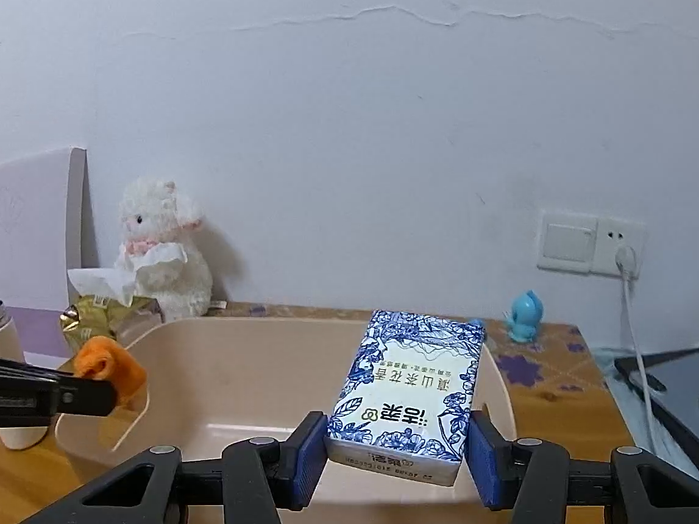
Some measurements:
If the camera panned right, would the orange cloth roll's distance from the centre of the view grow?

Yes.

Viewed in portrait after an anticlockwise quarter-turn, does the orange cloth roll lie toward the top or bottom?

Bottom.

